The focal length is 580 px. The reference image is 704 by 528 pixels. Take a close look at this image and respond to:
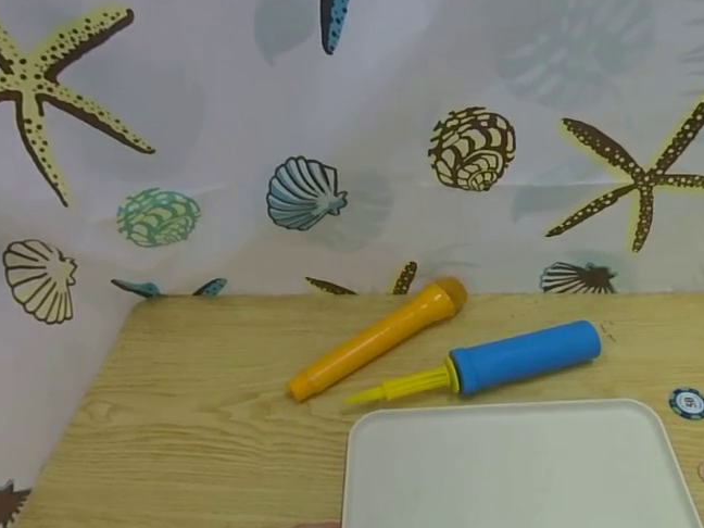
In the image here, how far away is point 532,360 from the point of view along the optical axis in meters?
0.573

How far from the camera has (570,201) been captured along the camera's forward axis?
1.879 feet

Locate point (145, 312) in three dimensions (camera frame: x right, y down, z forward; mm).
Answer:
(-253, 68, 763)

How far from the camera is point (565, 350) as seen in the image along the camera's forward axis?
22.60 inches

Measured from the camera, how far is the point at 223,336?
2.352 feet

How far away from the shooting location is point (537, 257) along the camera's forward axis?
0.644m

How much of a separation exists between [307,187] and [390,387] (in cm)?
23.5

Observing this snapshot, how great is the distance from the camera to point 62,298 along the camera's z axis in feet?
2.130

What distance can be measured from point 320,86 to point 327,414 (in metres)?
0.353

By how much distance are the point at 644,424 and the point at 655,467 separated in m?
0.044

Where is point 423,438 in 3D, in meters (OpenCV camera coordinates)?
(0.069, 0.188, 0.550)

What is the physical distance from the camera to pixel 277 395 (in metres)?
0.636

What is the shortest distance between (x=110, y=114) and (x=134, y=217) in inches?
4.84

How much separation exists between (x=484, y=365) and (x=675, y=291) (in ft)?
0.943

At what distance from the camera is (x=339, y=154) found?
1.869ft

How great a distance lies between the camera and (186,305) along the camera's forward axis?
2.508ft

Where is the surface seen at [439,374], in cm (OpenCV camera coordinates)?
(9.0, 12.5, 58.0)

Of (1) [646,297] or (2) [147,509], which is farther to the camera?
(1) [646,297]

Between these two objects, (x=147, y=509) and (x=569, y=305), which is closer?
(x=147, y=509)

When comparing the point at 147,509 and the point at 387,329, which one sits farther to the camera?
the point at 387,329

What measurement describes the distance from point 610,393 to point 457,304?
197 mm
